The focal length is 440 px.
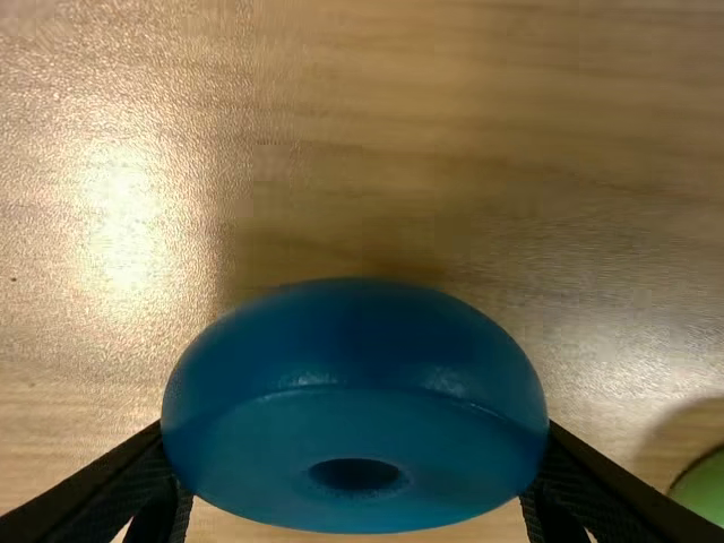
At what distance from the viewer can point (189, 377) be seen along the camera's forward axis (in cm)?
7.1

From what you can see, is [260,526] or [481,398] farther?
[260,526]

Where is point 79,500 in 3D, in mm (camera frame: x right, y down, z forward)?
(-37, 31, 58)

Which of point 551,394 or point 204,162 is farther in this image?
point 551,394

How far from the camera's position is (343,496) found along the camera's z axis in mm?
84

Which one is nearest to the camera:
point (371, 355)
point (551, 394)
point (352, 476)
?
point (371, 355)

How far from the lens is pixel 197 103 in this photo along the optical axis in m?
0.08

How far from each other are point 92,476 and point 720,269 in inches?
5.18

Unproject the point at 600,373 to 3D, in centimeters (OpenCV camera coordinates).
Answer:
(6.2, 2.6, 11.1)

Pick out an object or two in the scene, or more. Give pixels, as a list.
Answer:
- dark blue ring [356, 413]

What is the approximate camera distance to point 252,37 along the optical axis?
74mm

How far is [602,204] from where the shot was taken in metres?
0.09

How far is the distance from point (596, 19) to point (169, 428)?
0.10m

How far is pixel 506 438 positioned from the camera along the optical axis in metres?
0.07

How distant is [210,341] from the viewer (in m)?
0.07

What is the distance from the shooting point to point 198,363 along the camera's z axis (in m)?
0.07

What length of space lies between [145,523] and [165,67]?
8.2 centimetres

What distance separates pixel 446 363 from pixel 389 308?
0.01 m
